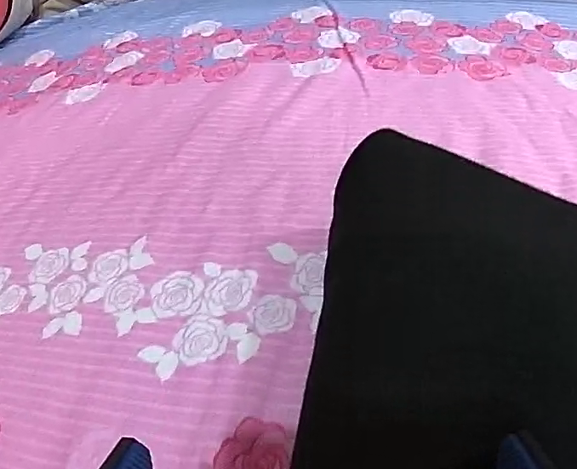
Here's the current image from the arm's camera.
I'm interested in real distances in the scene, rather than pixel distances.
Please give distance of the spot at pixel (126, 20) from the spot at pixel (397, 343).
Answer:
Roughly 52.3 centimeters.
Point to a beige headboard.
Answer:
I don't see a beige headboard.
